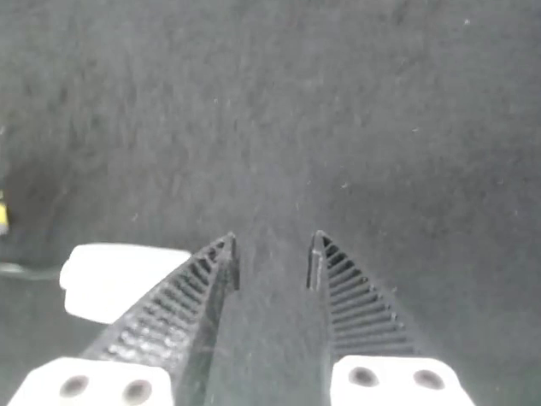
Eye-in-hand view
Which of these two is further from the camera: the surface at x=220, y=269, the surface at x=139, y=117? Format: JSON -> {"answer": "surface at x=139, y=117"}
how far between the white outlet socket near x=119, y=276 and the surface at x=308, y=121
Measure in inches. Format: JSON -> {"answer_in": 4.1}
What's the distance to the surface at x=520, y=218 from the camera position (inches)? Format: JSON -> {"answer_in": 6.0}
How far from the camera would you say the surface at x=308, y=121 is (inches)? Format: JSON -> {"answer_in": 6.6}
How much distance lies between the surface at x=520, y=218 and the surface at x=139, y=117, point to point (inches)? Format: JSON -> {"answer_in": 6.6}
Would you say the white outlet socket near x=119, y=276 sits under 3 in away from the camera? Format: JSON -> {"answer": false}
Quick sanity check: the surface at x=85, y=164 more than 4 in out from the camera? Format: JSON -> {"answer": true}
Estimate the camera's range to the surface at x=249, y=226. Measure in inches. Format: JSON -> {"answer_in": 6.7}
